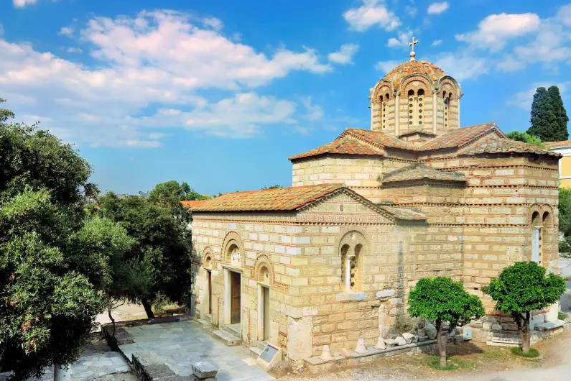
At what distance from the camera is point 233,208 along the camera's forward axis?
519 inches

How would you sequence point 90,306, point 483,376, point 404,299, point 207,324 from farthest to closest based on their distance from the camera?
point 207,324 → point 404,299 → point 483,376 → point 90,306

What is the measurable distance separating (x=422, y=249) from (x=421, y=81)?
7211 mm

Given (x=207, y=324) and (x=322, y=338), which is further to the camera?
(x=207, y=324)

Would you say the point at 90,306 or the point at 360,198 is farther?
the point at 360,198

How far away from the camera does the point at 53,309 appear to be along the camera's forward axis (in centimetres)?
680

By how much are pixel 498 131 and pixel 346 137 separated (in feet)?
17.2

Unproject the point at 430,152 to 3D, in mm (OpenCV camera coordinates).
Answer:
(4923, -1300, 14912)

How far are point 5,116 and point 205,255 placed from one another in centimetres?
780

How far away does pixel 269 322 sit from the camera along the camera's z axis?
457 inches

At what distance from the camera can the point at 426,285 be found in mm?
10938

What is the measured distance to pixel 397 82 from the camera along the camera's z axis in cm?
1723

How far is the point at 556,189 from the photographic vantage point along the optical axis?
13.7m

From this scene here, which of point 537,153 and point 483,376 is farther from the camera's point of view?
point 537,153

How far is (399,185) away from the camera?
13.8 m

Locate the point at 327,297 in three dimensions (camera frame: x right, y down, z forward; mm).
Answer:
(1045, 2646, 10791)

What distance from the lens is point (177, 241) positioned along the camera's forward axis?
1833 cm

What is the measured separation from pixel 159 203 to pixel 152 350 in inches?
320

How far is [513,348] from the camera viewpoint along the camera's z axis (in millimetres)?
12035

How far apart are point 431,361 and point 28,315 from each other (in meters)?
9.03

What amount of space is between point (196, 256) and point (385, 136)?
26.9 ft

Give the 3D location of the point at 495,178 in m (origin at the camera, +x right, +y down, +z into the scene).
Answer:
(6.30, -0.35, 13.11)

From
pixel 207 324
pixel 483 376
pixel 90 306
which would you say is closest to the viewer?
pixel 90 306
